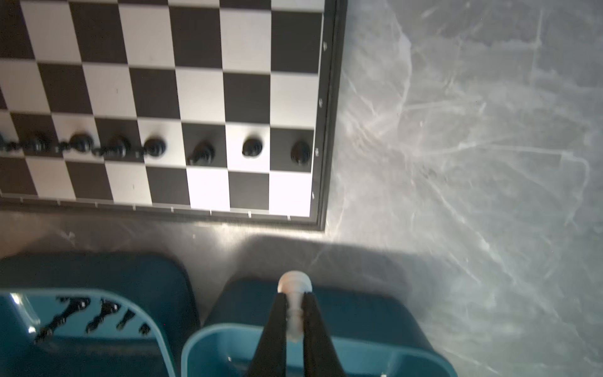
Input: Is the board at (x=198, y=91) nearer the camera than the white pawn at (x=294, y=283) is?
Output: No
